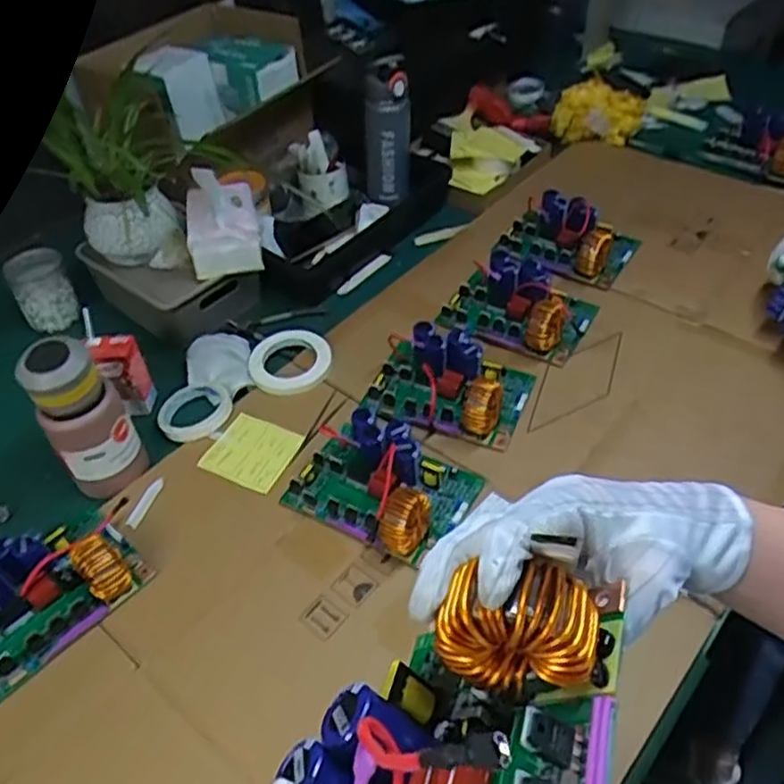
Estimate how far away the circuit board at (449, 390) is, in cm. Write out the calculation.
Edges: (382, 365), (525, 406)
Physical size ≈ 18.6 cm
Apparent size = sqrt((525 - 382)^2 + (406 - 365)^2) = 149 px
Focal length ≈ 720 px
Depth = focal length * physical size / apparent size = 720 * 18.6 / 149 = 89.9 cm
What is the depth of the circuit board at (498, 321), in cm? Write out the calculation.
Edges: (452, 295), (583, 336)
Physical size ≈ 19.1 cm
Apparent size = sqrt((583 - 452)^2 + (336 - 295)^2) = 137 px
Depth = focal length * physical size / apparent size = 720 * 19.1 / 137 = 100.4 cm
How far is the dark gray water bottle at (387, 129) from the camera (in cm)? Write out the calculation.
Edges: (387, 55), (387, 203)
Physical size ≈ 23.7 cm
Apparent size = 203 - 55 = 148 px
Depth = focal length * physical size / apparent size = 720 * 23.7 / 148 = 115.3 cm
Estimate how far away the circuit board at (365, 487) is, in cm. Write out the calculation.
Edges: (327, 430), (459, 522)
Physical size ≈ 18.1 cm
Apparent size = sqrt((459 - 327)^2 + (522 - 430)^2) = 161 px
Depth = focal length * physical size / apparent size = 720 * 18.1 / 161 = 80.9 cm
